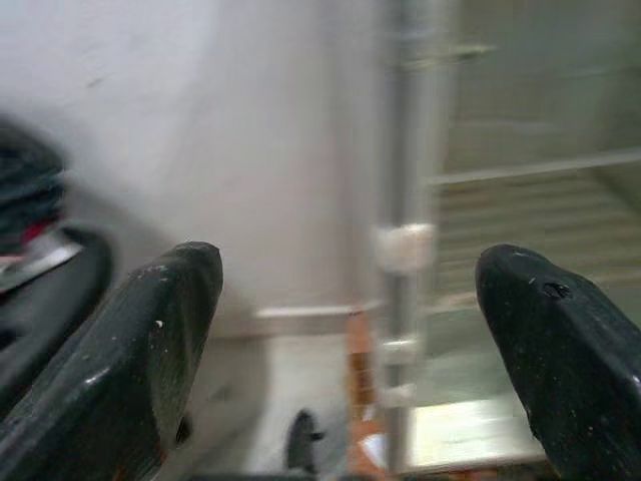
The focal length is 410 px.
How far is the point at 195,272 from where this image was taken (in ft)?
0.268

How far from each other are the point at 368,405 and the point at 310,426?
0.128m

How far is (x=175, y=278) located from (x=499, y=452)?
61.1 cm

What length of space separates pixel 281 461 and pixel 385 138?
0.769m

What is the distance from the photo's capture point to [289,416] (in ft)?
2.870

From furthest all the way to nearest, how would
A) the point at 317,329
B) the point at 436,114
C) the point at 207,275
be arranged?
the point at 317,329 → the point at 436,114 → the point at 207,275

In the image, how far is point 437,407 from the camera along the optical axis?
599mm

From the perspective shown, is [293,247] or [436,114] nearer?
[436,114]

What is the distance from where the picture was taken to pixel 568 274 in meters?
0.077

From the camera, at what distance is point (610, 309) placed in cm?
6.6

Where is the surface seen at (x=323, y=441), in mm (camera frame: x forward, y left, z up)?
(835, -3, -409)

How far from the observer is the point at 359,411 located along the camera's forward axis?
2.731 ft

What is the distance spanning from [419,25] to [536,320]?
188 millimetres

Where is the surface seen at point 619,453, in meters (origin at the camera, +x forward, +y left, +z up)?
(0.059, -0.044, -0.031)

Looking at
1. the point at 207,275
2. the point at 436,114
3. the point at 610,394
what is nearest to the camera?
the point at 610,394

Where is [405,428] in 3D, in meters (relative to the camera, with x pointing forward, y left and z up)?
(0.490, -0.101, -0.225)

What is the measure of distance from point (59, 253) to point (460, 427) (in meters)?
0.641

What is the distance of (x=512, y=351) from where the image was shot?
0.274ft

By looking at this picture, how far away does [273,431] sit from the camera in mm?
857

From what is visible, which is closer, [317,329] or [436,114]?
[436,114]

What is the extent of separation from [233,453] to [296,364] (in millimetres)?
228

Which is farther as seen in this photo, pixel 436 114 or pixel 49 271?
pixel 49 271

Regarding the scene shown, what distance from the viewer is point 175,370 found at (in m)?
0.073
